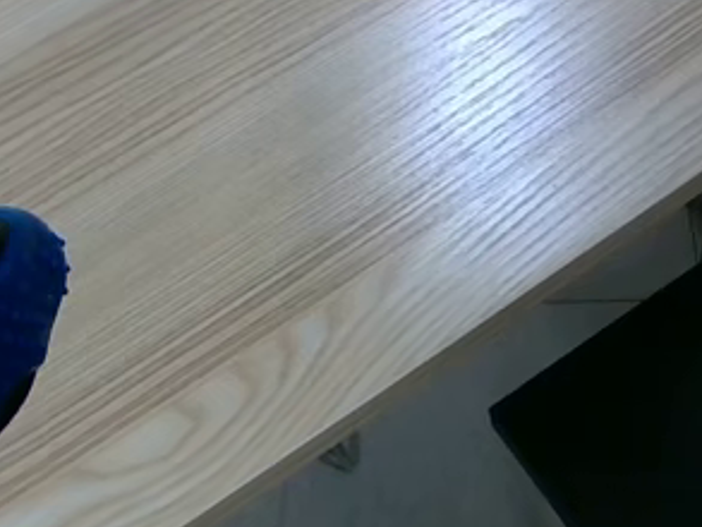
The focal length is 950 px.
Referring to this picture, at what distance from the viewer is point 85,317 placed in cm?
31.6

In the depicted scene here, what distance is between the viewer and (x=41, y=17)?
1.241 ft

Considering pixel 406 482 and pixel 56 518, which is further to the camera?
pixel 406 482

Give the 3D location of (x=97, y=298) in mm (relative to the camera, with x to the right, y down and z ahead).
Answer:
(-85, 11, 318)

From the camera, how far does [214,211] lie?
1.065 ft

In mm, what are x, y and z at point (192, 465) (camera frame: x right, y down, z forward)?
(-48, 61, 288)

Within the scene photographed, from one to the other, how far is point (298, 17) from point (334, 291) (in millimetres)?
114

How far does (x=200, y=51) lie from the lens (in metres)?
0.36

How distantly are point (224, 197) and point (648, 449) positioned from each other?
287 mm

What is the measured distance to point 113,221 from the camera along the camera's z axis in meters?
0.33

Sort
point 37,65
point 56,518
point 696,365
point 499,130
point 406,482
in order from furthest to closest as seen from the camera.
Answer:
point 406,482 > point 696,365 > point 37,65 > point 499,130 > point 56,518

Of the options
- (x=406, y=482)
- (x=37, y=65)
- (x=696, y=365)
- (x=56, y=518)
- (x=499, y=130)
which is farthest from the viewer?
(x=406, y=482)

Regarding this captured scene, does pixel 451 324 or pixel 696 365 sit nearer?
pixel 451 324

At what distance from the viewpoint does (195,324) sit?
30.7 cm

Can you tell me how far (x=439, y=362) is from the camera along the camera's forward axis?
0.29 meters

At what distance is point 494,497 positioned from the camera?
969 millimetres

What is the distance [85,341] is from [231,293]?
0.05m

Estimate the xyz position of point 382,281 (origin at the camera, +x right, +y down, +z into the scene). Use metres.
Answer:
(0.010, 0.005, 0.302)

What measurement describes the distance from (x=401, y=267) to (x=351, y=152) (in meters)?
0.05

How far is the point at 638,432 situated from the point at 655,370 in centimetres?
3.5

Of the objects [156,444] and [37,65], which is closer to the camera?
[156,444]

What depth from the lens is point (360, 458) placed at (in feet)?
3.31

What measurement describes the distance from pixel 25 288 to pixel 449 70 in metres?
0.25
